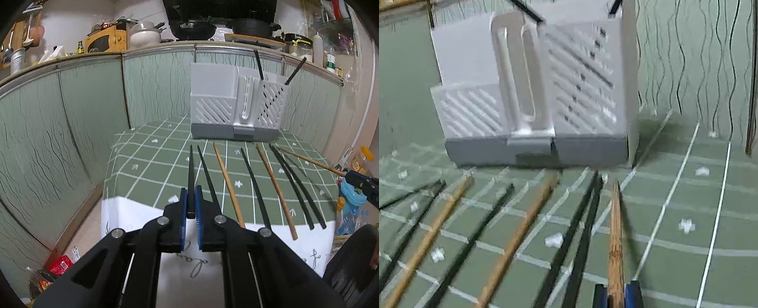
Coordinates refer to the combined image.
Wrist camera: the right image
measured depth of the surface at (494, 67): 348 mm
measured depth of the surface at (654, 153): 378 mm
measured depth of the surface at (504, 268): 237 mm
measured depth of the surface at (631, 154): 346 mm
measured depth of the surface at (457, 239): 283 mm
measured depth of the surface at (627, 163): 345 mm
